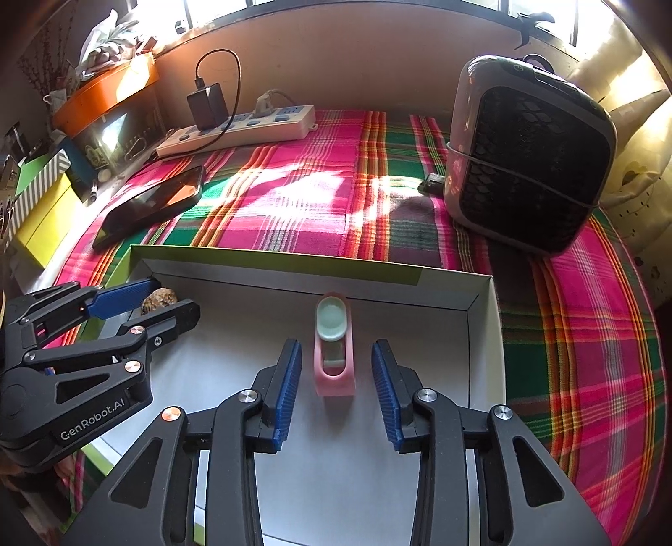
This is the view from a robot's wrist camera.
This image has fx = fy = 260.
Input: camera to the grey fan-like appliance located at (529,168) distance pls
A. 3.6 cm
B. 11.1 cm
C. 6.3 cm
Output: B
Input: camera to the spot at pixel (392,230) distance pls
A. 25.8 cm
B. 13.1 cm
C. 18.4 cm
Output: C
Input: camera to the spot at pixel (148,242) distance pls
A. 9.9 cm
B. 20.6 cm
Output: B
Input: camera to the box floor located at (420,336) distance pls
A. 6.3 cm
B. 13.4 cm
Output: B
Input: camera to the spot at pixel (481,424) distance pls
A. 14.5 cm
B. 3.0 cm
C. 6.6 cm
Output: C
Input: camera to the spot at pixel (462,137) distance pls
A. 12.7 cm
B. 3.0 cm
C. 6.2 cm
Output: A
